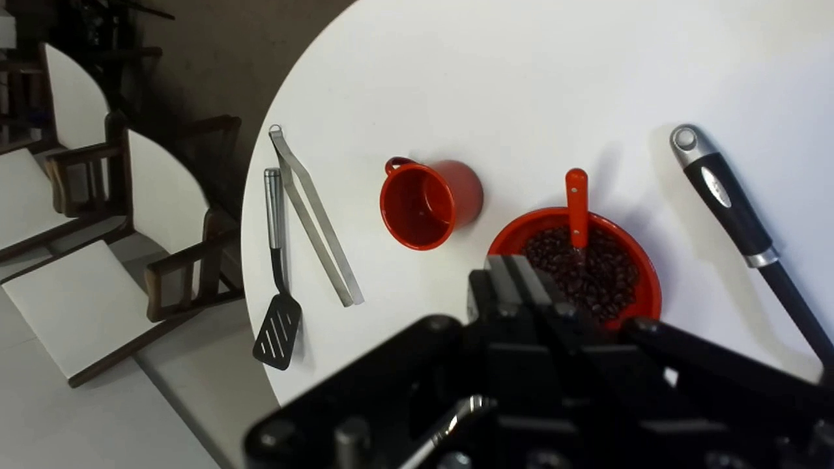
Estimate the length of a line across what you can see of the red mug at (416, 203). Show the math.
Real size: about 11.2 cm
Edges: (379, 201), (481, 208)
Size in the image = sqrt((481 - 379)^2 + (208 - 201)^2) = 102 px
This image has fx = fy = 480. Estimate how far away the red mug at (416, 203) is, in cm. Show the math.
Depth = focal length * real size / size in the image = 480 * 11.2 / 102 = 52.7 cm
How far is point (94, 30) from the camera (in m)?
2.104
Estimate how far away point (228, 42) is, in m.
1.931
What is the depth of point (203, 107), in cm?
213.7
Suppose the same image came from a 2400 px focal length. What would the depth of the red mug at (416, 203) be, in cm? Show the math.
Depth = focal length * real size / size in the image = 2400 * 11.2 / 102 = 263.5 cm
